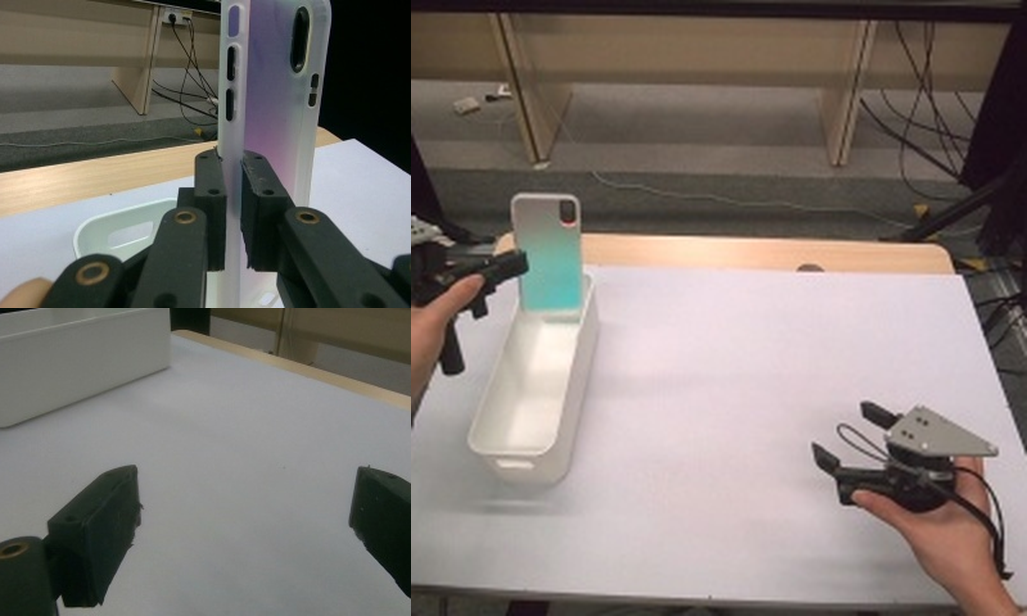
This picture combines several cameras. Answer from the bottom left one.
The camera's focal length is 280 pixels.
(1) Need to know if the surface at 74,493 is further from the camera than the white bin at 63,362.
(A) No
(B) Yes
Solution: (A) No
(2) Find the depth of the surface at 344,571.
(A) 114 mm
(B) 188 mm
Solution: (B) 188 mm
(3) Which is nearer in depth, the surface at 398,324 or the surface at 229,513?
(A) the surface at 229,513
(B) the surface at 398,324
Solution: (A) the surface at 229,513
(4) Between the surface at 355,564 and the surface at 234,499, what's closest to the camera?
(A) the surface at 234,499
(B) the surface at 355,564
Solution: (B) the surface at 355,564
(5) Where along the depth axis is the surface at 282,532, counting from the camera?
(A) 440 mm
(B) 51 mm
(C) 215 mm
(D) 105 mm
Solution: (C) 215 mm
